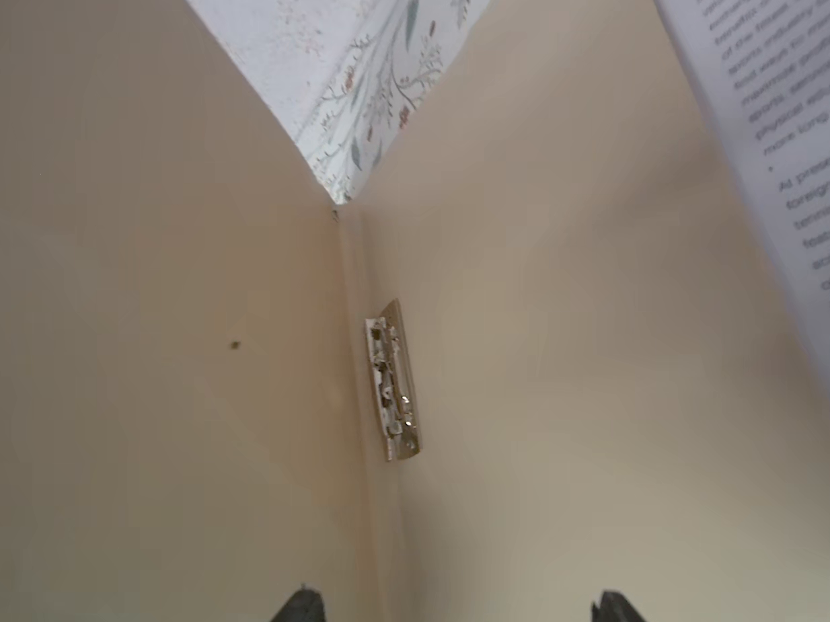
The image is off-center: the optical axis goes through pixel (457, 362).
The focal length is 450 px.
**Please determine the vector pointing from the gripper's fingertips to the small metal clip, with components in mm along the camera axes (x right, y down, z forward).**
(-41, -38, 205)

**Assuming camera axes x right, y down, z forward, what's the position vector of the folder with respect to the gripper fingertips, in mm?**
(55, -40, 97)

